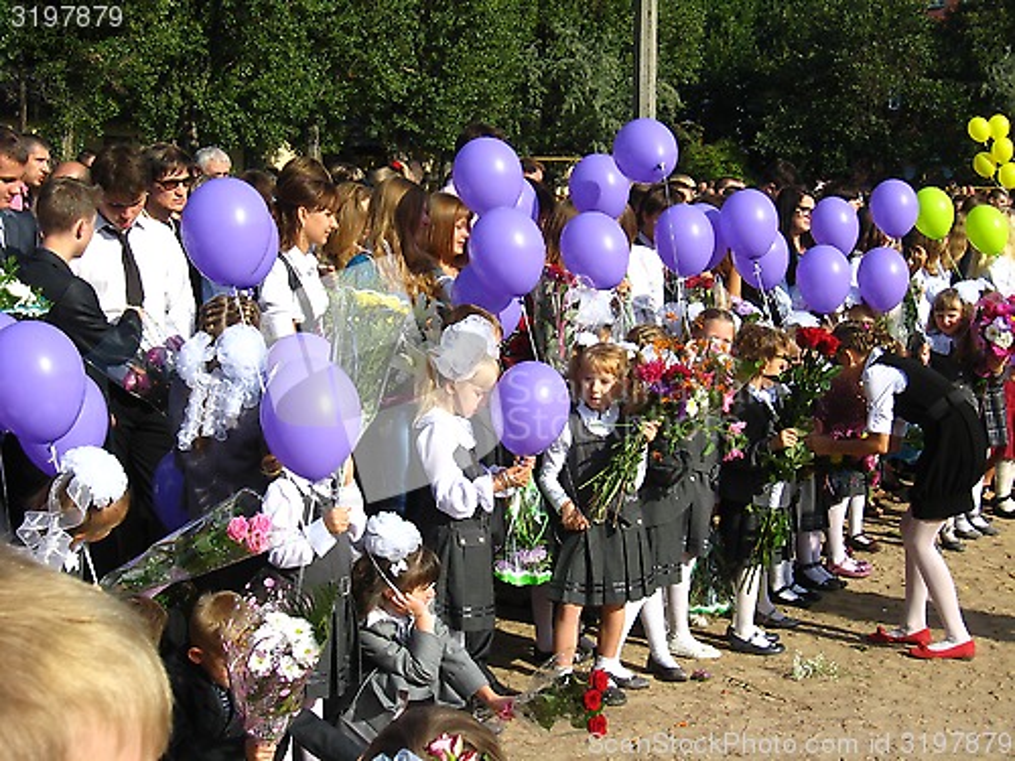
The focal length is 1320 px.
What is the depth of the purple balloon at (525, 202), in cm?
667.0
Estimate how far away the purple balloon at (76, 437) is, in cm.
392.2
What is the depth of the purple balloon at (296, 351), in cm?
376.6
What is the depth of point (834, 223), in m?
7.488
